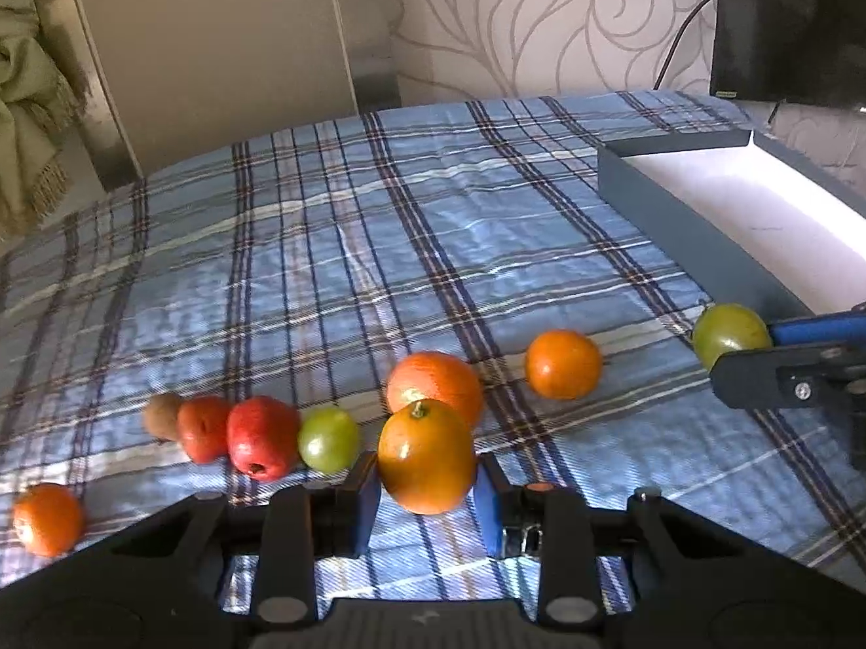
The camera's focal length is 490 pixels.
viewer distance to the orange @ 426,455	12.9 cm.
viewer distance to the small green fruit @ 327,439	18.9 cm.
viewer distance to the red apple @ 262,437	18.6 cm.
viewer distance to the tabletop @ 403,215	33.9 cm.
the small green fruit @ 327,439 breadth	2.6 cm.
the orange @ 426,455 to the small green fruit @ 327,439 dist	7.2 cm.
